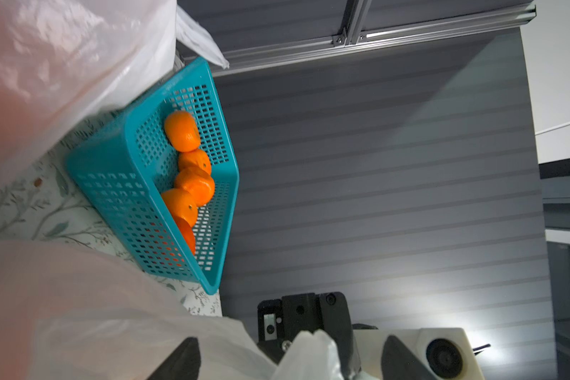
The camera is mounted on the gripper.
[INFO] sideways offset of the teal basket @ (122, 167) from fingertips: Left: 6.6 inches
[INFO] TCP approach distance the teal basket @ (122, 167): 6.7 inches
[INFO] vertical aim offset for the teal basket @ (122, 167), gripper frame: Up: 0.7 inches
